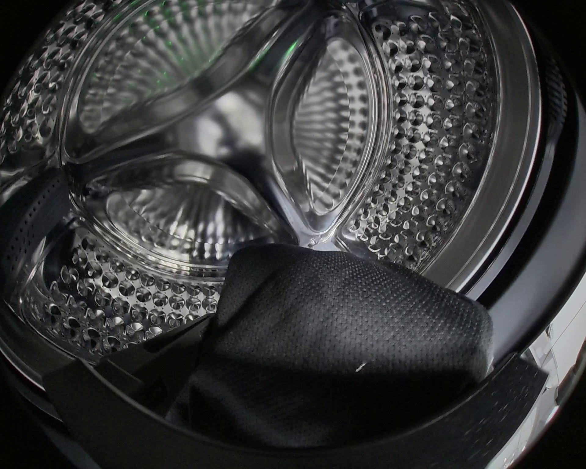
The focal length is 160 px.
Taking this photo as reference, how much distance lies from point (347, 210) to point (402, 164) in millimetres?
136

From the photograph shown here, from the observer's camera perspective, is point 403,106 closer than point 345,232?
Yes

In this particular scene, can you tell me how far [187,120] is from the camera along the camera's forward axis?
11.5 centimetres

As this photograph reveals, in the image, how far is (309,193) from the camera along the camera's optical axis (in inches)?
9.88

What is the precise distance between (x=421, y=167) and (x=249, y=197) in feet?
0.863

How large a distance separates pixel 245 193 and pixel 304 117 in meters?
0.123

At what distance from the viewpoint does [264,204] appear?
224 millimetres

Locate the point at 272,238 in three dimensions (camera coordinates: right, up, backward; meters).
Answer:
(-0.036, -0.007, -0.277)

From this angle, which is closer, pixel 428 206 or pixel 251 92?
pixel 251 92

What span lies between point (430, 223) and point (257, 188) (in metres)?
0.263

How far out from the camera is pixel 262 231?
0.865 ft

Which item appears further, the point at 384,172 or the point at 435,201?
the point at 384,172

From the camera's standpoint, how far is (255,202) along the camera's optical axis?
21.4 cm

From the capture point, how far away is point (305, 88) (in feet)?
0.475

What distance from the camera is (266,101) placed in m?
0.135

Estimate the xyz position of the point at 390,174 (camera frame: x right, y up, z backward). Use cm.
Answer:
(17.4, 10.7, -24.5)

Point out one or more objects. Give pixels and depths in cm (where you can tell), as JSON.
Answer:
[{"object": "black garment", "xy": [342, 343]}, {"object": "steel drum", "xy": [397, 153], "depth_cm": 22.3}]

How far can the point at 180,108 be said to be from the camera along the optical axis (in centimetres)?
10.8
